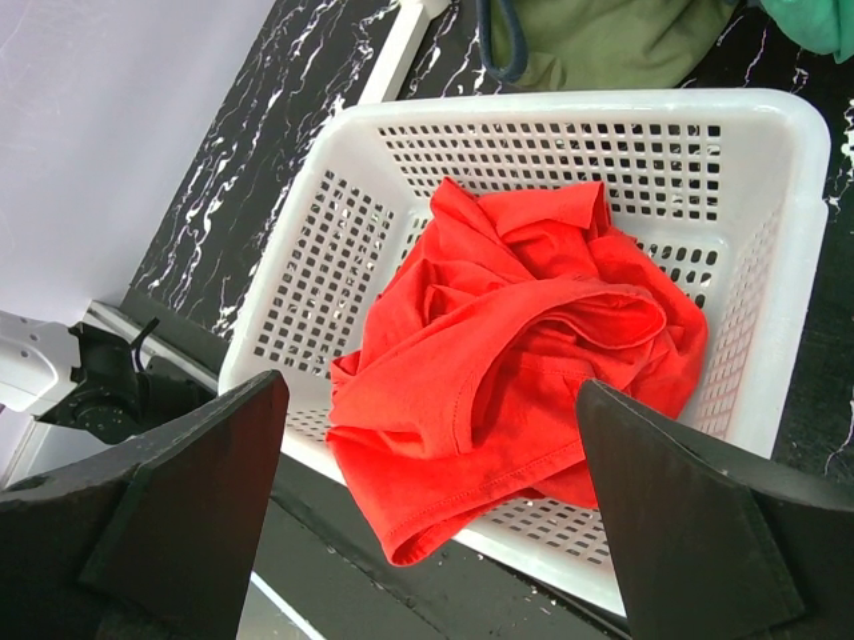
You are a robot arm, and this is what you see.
From the gripper's fingertips, is the white basket @ (713, 174) at most 53 centimeters away in a straight line?
Yes

In image coordinates, must the green garment @ (585, 43) move up or down to reach the white basket @ (713, 174)?
Down

In terms of horizontal position, does the green garment @ (585, 43) sit left of the gripper?
No

